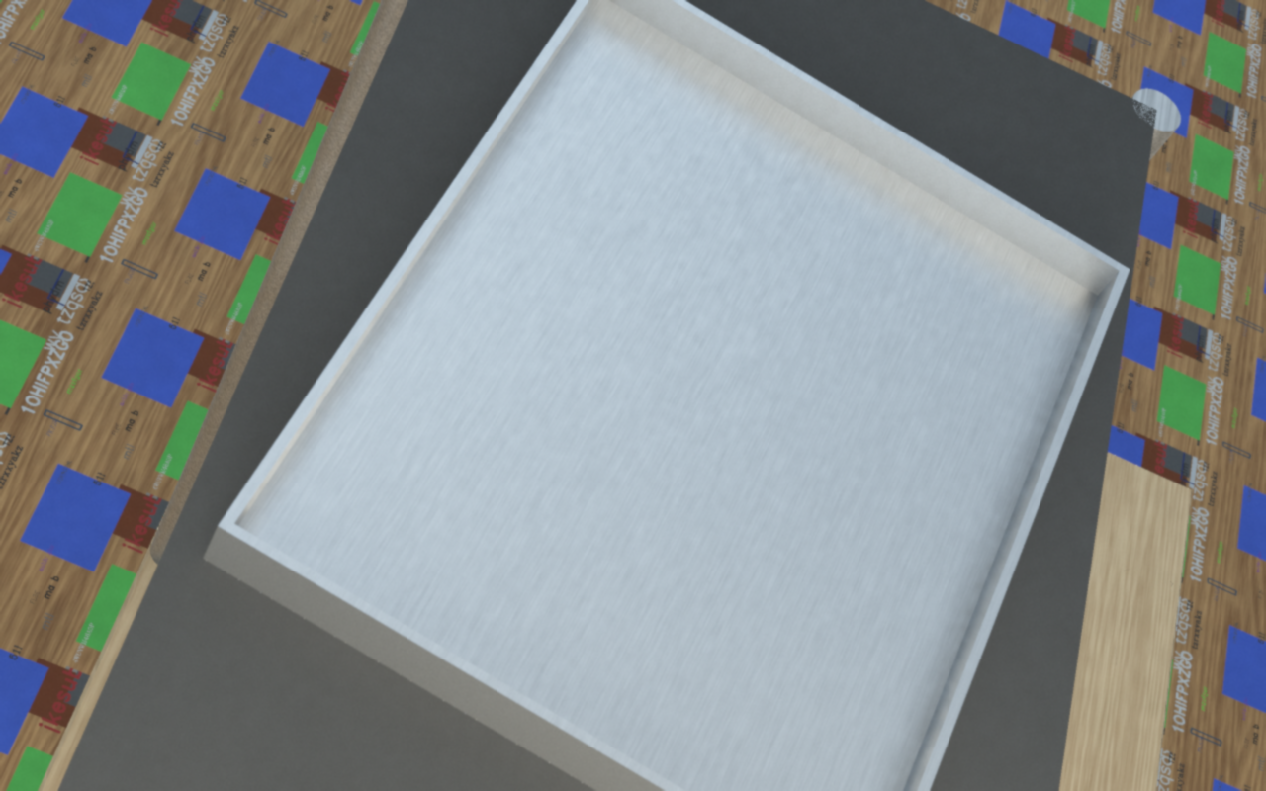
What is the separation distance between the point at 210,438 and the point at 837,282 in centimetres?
51.5

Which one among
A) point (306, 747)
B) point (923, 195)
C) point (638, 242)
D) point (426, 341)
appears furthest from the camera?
point (923, 195)

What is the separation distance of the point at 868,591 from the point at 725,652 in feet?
0.199

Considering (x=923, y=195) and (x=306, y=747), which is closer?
(x=306, y=747)

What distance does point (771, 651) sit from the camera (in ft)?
2.592

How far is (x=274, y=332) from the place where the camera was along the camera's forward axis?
79.2 centimetres

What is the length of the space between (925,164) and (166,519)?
604 mm

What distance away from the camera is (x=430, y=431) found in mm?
789

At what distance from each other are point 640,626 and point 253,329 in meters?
0.505

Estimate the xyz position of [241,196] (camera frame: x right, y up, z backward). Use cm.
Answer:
(-40.4, 20.6, -260.4)

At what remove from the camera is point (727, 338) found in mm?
855

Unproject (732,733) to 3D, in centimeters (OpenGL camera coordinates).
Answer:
(3.0, -10.3, -76.8)

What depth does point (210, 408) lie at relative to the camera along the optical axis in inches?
51.18

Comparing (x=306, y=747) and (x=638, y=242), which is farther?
(x=638, y=242)

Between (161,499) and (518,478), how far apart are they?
5.351 feet

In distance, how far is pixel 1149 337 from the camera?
9.777 feet

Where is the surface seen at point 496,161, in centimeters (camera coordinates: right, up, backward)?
(-4.7, 8.0, -86.2)

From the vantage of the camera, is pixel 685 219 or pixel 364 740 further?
pixel 685 219

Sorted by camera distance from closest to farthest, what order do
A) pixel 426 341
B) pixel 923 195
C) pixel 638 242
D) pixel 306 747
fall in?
pixel 306 747, pixel 426 341, pixel 638 242, pixel 923 195

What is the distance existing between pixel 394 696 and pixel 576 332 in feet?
0.507

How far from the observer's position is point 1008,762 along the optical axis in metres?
0.803

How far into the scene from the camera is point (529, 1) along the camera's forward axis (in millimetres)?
915

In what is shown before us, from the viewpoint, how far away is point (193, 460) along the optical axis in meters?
1.331
